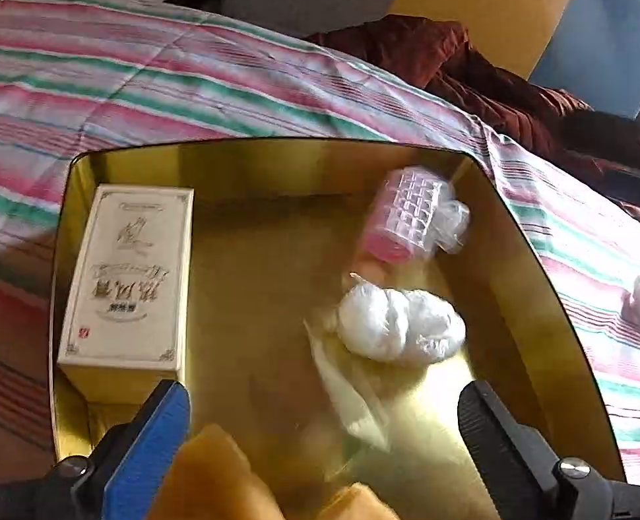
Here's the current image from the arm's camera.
(1) Find a gold tray and give the pixel. Don't guess: give 'skip' if it isn't shown.
Solution: <522, 245>
(2) Find any box and give the pixel. Don't guess: give 'skip' if it isn't shown.
Solution: <127, 279>
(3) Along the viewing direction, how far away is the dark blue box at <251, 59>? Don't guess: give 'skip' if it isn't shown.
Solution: skip
(4) Identify whichever of the point at <437, 338> and the point at <416, 266> lies farther from the camera.
Solution: the point at <416, 266>
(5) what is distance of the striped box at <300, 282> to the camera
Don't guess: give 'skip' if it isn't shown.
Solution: skip
(6) Report the depth value at the point at <307, 321>.
Solution: 0.231 m
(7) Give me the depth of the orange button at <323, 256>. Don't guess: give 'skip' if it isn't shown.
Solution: skip
